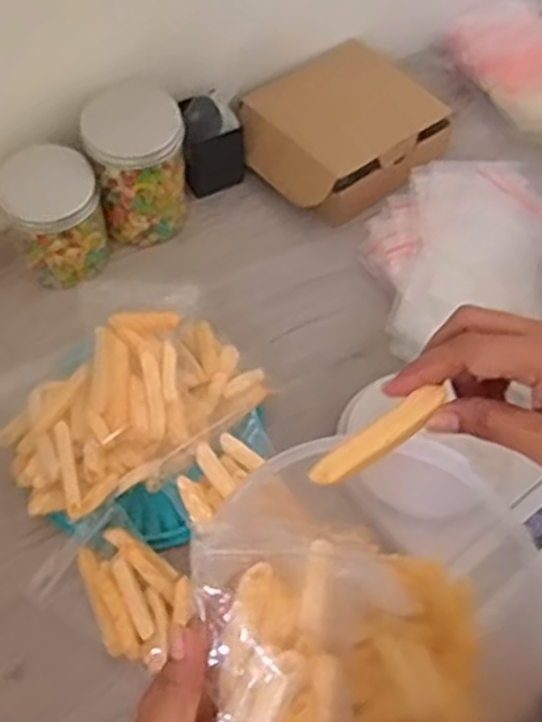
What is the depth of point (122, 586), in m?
0.651
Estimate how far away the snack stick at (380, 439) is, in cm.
40.7
